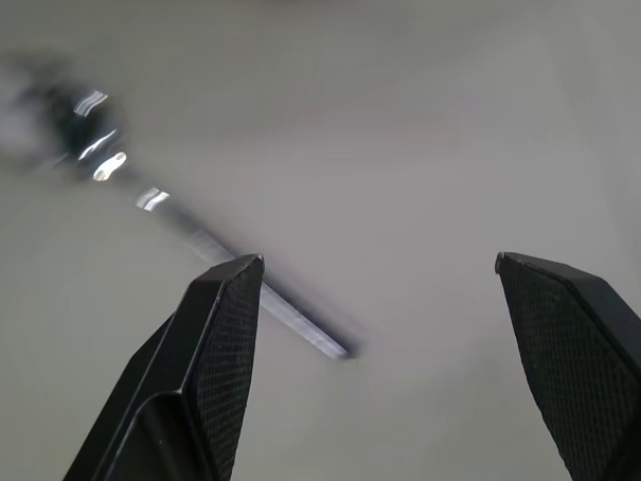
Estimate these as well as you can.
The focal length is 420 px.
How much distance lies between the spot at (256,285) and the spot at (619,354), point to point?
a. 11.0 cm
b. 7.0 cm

b.

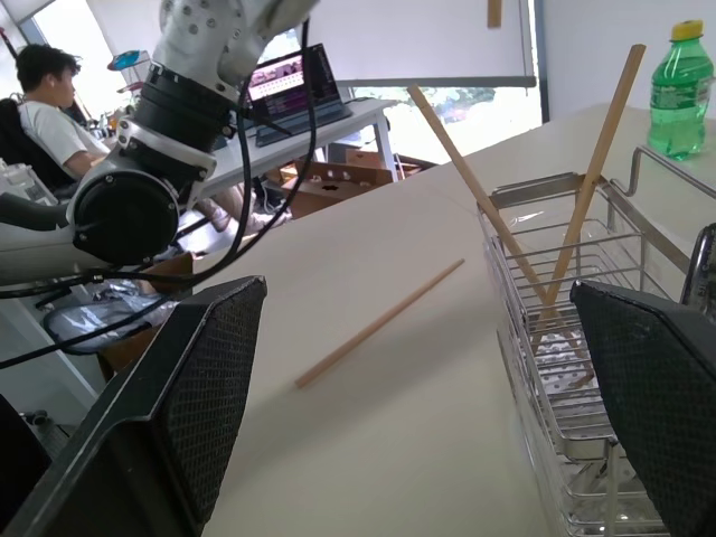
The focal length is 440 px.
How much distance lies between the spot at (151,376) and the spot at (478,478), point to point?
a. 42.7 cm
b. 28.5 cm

b.

